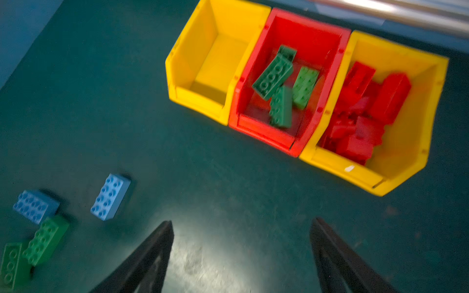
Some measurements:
Q: Should someone push the green brick at (279,69) rightward, as the camera sees it, to bring it within the gripper's reach?
A: no
Q: If you had to nudge the green lego at (305,82) into the gripper's reach, which direction, left or right, in the camera frame would you nudge it?
A: left
